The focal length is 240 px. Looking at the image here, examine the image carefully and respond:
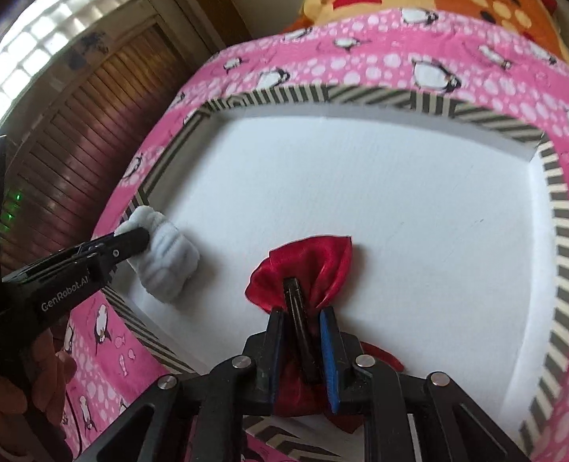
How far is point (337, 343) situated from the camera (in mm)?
85

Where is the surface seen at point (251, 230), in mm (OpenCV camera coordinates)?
(-23, -1, 174)

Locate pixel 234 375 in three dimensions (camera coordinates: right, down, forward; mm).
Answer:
(-17, 46, 68)

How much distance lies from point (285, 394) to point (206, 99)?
1.148ft

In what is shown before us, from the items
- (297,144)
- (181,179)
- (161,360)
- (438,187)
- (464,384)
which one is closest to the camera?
(464,384)

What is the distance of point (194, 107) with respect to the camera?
11.87 inches

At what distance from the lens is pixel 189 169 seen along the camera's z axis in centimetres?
24.0

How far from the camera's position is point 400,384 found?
2.44 inches

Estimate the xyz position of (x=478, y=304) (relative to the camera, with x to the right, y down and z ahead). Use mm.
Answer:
(105, 38, 97)

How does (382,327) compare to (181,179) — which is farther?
(181,179)

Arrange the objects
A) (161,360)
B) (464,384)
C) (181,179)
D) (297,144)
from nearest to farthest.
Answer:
(464,384) → (161,360) → (297,144) → (181,179)

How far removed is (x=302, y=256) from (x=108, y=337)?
22.6cm

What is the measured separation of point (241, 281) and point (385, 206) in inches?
4.13

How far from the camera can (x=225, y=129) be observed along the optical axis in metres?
0.25

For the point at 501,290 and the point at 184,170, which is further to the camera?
the point at 184,170

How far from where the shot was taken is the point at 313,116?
0.676 ft

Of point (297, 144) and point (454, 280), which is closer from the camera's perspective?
point (454, 280)

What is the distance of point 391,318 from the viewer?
0.11 meters

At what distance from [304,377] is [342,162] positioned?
0.473ft

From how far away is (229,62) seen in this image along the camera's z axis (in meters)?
0.34

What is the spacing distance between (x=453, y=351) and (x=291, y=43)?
41.2cm

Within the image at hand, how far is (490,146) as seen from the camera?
129mm

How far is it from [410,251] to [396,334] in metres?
0.05
